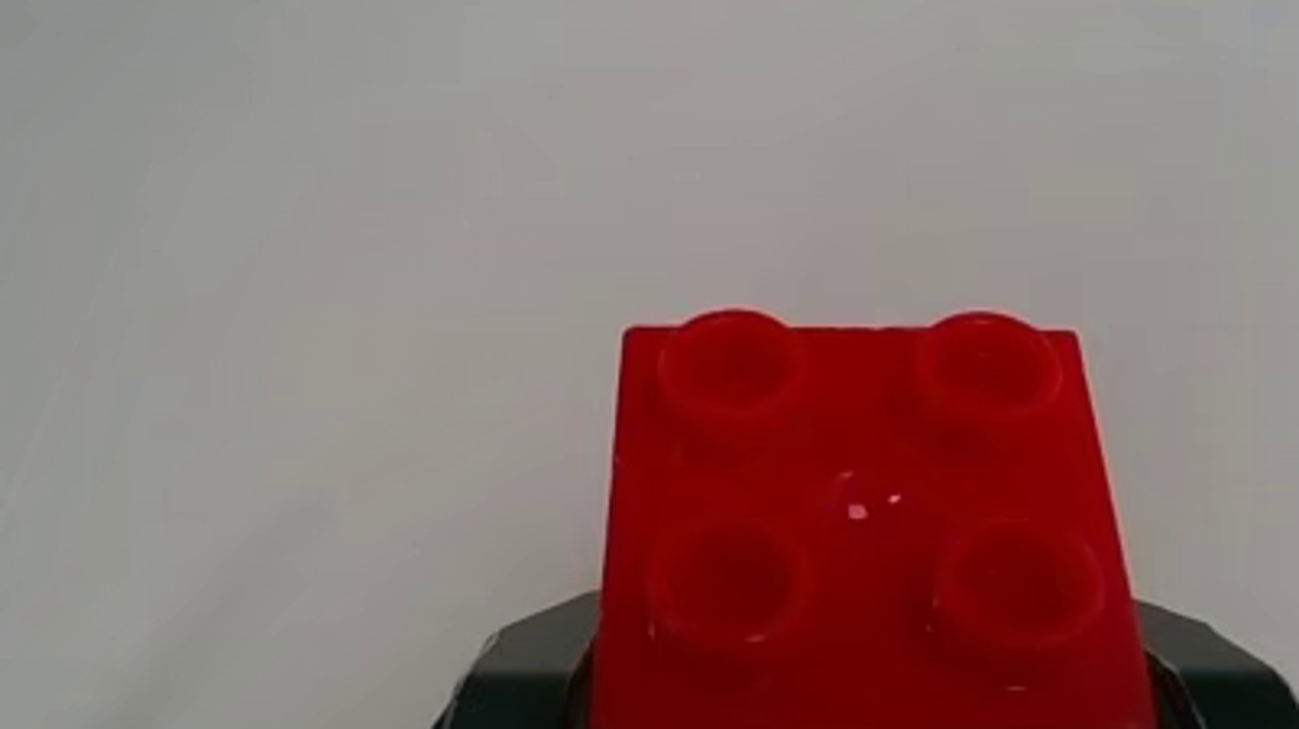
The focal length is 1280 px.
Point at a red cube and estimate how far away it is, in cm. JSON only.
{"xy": [866, 626], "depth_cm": 7.3}
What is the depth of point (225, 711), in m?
0.117
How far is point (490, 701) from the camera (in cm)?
7.1
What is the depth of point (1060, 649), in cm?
7.0
